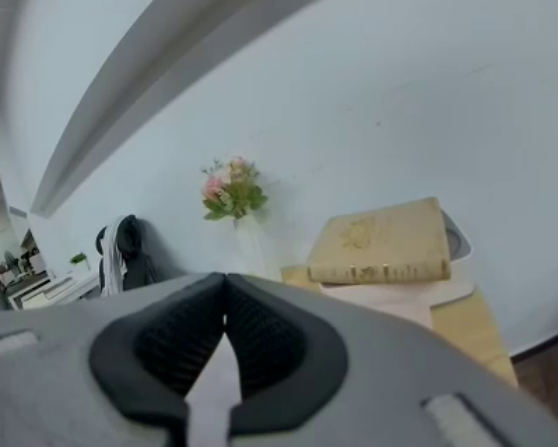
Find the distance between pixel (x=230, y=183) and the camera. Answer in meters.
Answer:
About 0.448 meters.
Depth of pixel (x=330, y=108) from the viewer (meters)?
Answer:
Maybe 0.430 meters.
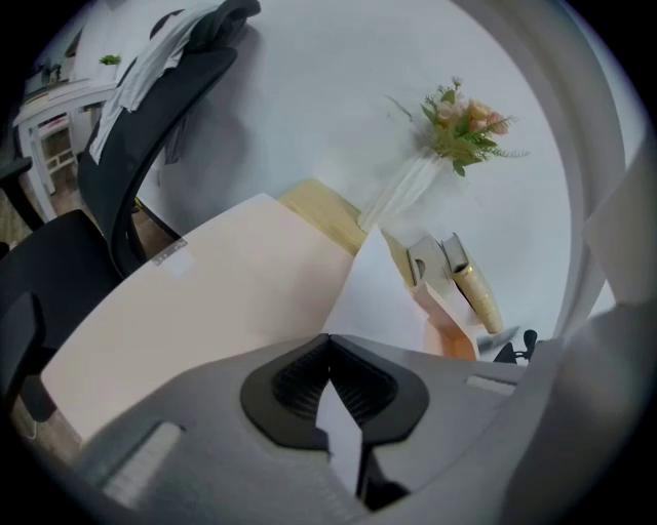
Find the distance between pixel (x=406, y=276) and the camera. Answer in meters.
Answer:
About 0.344 meters.
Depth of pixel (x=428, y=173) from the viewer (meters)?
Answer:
Maybe 0.232 meters.
